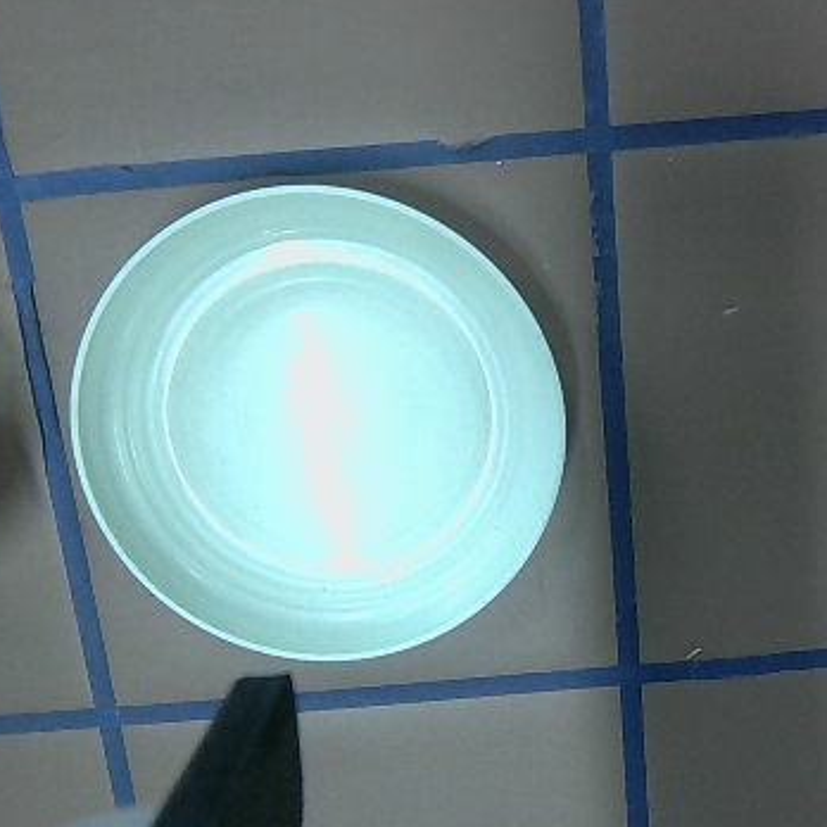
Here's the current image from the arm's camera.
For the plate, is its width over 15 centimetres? yes
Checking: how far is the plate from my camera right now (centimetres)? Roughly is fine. 46 centimetres
